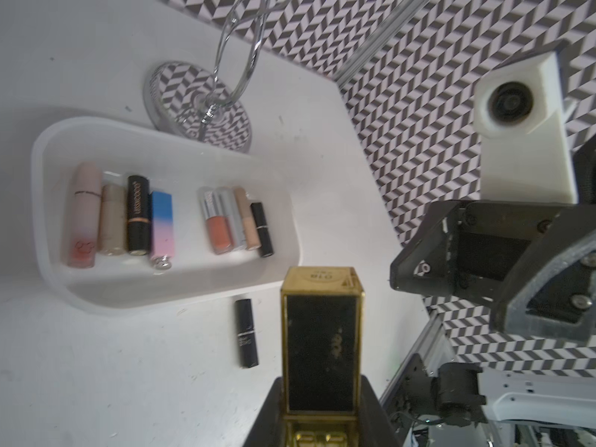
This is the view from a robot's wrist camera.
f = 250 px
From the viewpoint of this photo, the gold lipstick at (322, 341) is seven centimetres away.
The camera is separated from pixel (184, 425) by twenty-five centimetres.
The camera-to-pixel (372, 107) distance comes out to seventy-five centimetres.
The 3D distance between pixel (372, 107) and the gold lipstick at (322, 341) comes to seventy-nine centimetres.
